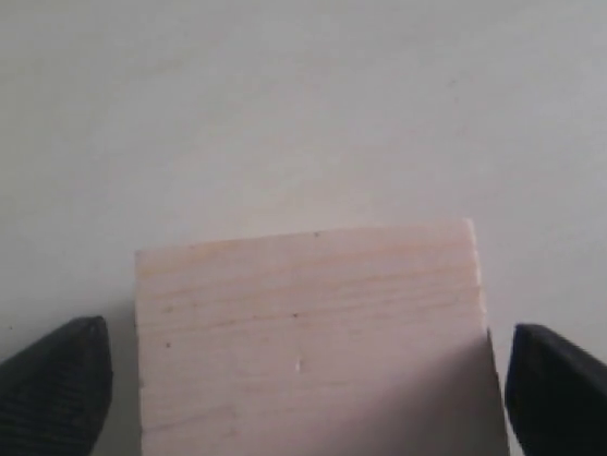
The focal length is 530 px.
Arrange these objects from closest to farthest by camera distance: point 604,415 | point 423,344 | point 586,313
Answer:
point 604,415 → point 423,344 → point 586,313

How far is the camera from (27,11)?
0.217 m

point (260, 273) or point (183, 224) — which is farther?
point (183, 224)

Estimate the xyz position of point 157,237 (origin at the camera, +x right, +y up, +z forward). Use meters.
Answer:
(-0.055, -0.003, 0.204)

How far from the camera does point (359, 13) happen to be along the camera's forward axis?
21.9 centimetres

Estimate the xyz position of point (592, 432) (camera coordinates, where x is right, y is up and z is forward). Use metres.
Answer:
(0.048, -0.034, 0.090)

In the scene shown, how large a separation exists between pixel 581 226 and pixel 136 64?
0.185 m

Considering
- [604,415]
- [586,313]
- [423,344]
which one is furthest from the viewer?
[586,313]

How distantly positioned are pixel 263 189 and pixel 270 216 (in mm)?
11

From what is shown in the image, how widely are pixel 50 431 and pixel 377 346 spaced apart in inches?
2.42

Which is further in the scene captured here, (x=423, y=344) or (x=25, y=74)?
(x=25, y=74)

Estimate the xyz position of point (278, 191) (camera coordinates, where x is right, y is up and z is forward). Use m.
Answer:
(-0.010, 0.014, 0.207)

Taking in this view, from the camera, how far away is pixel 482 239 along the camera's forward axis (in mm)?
206

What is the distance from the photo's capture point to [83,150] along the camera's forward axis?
20.8cm

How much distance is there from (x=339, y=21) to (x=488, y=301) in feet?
0.413

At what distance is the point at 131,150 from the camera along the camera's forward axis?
0.209 meters

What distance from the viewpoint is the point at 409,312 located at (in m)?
0.109

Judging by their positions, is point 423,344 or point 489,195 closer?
point 423,344

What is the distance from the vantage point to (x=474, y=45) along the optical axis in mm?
218

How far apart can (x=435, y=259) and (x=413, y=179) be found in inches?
4.02

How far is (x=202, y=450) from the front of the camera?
104 millimetres

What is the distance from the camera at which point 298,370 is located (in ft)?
0.349

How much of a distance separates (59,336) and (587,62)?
0.217 metres
